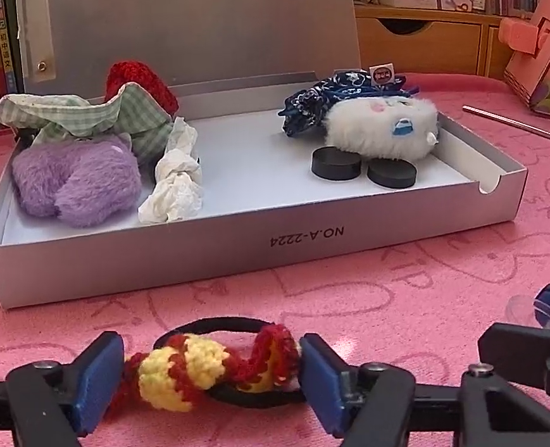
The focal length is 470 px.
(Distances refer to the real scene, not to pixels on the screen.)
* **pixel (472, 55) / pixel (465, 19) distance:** 46 millimeters
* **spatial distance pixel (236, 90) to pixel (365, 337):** 277 millimeters
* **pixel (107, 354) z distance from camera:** 117 millimeters
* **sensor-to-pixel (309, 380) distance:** 127 millimeters
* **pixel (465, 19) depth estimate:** 508 millimeters
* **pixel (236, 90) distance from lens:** 404 millimeters
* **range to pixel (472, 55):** 531 millimeters
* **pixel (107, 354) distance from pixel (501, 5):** 635 millimeters
